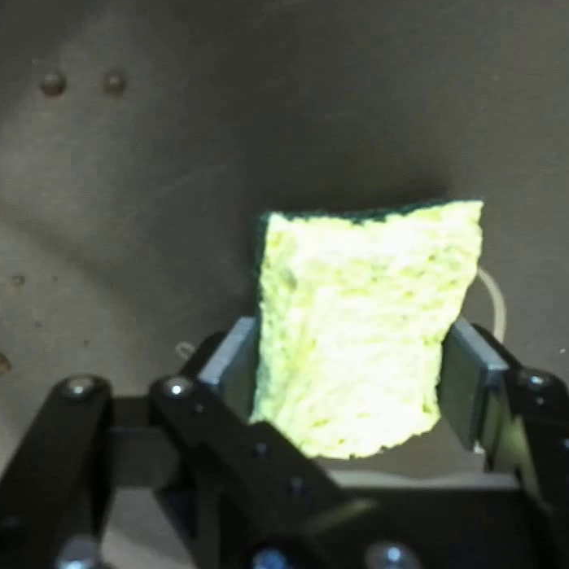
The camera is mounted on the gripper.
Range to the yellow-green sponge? 14.2 centimeters
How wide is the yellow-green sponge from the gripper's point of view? 4.6 centimeters
